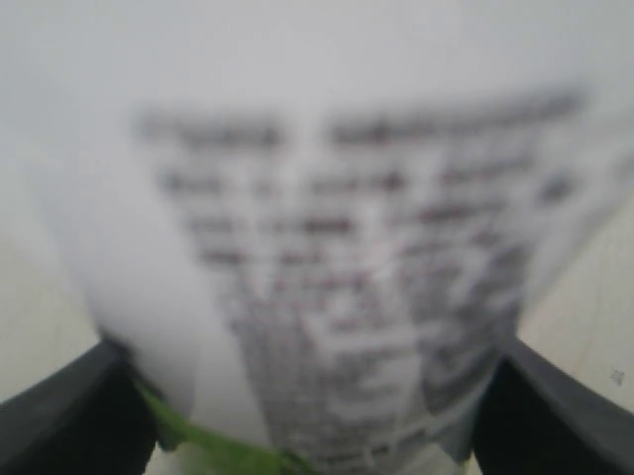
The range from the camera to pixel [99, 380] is eight centimetres.
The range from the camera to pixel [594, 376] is fourteen centimetres.
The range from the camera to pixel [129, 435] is nine centimetres.
